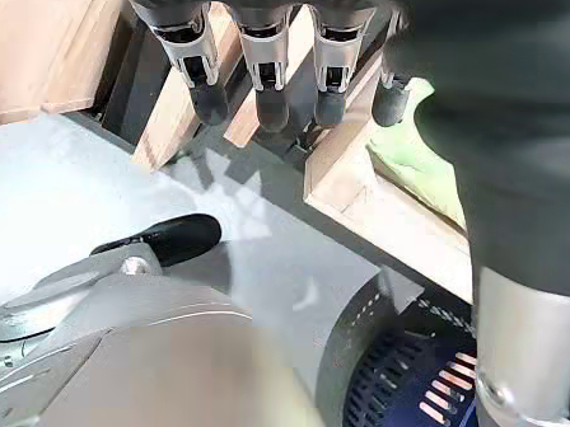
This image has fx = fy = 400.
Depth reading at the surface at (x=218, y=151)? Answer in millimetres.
668 millimeters
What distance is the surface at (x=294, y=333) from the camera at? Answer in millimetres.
687 millimeters
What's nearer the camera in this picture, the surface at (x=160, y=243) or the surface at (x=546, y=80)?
the surface at (x=546, y=80)
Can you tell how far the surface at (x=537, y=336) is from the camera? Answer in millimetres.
70 millimeters
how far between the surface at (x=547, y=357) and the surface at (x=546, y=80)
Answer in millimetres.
52 millimeters
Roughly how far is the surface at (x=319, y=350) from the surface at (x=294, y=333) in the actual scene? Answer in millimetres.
57 millimeters
